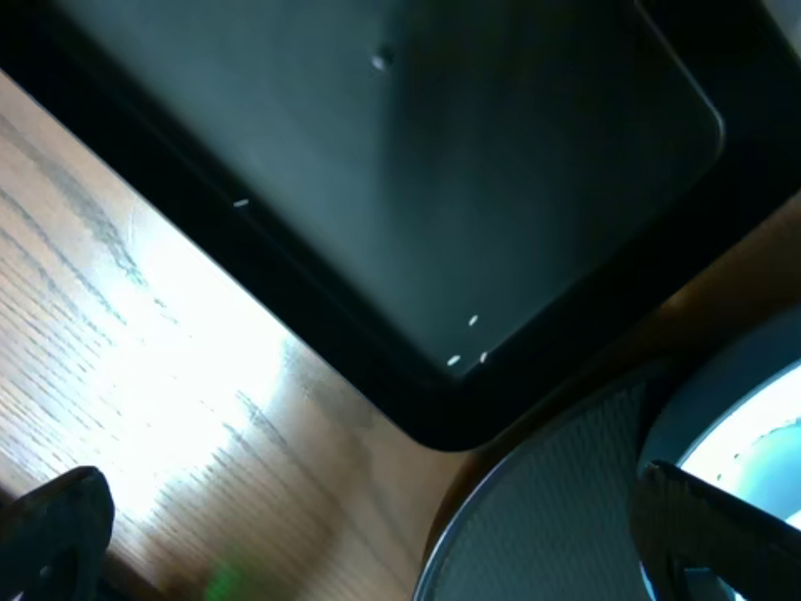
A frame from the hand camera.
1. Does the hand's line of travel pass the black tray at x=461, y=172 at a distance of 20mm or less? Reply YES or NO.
NO.
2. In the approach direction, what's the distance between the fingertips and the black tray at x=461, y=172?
15.8cm.
